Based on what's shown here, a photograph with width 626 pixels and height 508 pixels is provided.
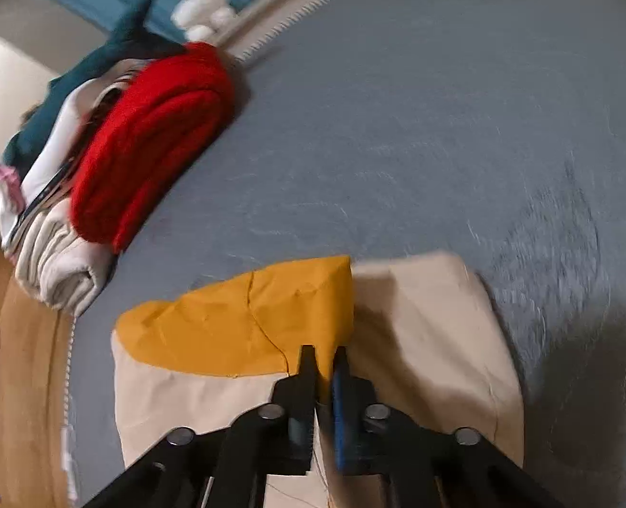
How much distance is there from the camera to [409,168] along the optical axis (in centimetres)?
22.4

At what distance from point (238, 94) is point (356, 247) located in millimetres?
667

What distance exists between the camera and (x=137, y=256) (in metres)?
0.627

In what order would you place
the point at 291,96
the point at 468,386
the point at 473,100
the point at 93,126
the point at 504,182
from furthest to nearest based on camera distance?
the point at 93,126, the point at 291,96, the point at 473,100, the point at 504,182, the point at 468,386

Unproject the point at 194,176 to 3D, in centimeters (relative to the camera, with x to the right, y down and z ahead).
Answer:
(-24.8, -16.6, 57.1)

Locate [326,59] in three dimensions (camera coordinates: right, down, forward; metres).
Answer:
(0.021, -0.349, 0.443)

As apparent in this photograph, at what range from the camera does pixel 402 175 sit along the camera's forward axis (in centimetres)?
22.6

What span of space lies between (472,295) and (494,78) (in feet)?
0.718

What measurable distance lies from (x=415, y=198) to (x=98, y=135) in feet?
2.345

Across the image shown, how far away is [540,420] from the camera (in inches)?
3.79

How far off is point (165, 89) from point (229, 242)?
15.15 inches

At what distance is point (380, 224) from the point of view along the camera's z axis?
21.8 cm

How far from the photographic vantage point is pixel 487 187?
0.173 metres

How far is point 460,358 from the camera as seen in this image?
0.127m

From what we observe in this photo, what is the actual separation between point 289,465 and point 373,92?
35.6 centimetres

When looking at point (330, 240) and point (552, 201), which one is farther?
point (330, 240)

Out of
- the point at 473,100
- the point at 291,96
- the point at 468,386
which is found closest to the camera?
the point at 468,386

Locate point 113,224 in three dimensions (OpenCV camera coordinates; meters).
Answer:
(-0.541, -0.091, 0.667)

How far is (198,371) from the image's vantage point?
0.171m

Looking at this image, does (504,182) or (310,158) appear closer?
(504,182)

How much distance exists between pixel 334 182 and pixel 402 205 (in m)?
0.082

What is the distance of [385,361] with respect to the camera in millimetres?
140

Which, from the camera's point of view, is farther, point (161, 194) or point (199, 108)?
point (161, 194)
